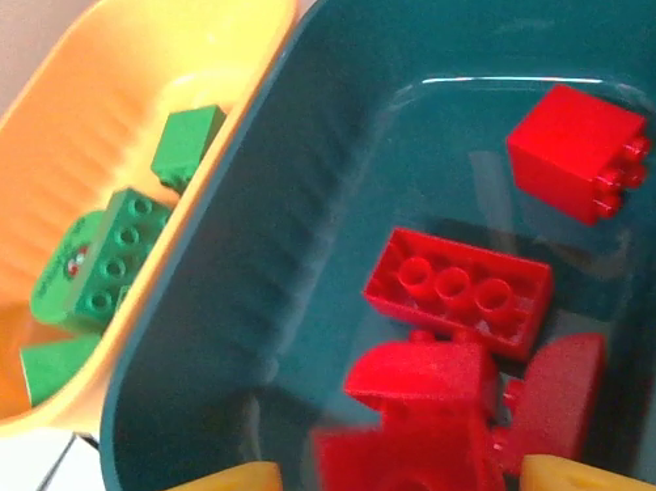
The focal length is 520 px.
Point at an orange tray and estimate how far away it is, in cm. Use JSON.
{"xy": [168, 45], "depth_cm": 31.3}
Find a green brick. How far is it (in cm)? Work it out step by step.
Location: (191, 130)
Edges: (161, 182), (202, 107)
Size in pixels = √((202 - 161)² + (182 - 107)²) = 85 px
True size ≈ 4.5 cm
Depth = focal length · true size / size in pixels = 520 · 4.5 / 85 = 27.5 cm
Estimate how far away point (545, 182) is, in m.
0.203
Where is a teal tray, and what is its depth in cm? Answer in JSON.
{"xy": [380, 119], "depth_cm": 25.9}
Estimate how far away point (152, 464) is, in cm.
17.2
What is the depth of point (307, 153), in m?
0.233
